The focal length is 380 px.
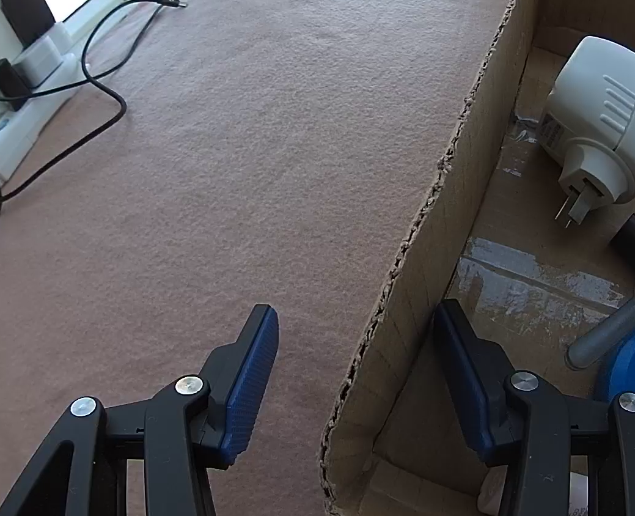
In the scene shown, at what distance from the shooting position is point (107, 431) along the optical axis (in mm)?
71

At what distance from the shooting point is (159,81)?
226mm

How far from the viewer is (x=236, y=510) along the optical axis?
111 mm

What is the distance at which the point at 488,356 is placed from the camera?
0.086 metres

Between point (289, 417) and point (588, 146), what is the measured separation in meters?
0.143

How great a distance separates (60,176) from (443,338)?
0.791 ft

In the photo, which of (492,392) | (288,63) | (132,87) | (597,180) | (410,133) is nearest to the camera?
(492,392)

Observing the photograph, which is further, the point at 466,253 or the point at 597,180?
the point at 466,253

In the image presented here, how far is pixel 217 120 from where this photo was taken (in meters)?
0.194

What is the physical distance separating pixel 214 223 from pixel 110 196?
0.074 m

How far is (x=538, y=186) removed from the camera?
0.140 metres

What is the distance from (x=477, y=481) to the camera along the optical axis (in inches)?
3.89

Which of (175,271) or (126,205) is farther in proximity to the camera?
(126,205)

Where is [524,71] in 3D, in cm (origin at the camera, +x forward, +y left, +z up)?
(16.8, -11.5, 10.2)

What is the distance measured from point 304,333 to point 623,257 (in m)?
0.130

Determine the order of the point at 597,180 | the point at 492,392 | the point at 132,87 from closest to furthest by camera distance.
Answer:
the point at 492,392, the point at 597,180, the point at 132,87

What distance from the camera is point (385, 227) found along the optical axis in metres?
0.148

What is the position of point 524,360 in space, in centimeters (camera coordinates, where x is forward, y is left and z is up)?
(11.2, -7.0, -3.7)

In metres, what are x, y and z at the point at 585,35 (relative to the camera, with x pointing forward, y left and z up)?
(0.153, -0.160, 0.131)

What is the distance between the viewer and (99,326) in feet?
0.498

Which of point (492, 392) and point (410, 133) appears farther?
point (410, 133)

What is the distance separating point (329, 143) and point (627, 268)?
146 mm
